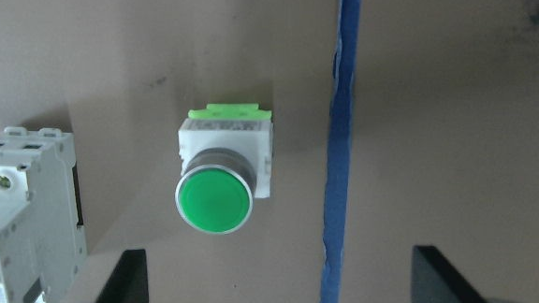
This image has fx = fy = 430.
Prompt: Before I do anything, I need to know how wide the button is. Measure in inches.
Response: 1.0 inches

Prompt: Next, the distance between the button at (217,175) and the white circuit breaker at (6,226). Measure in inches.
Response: 3.4 inches

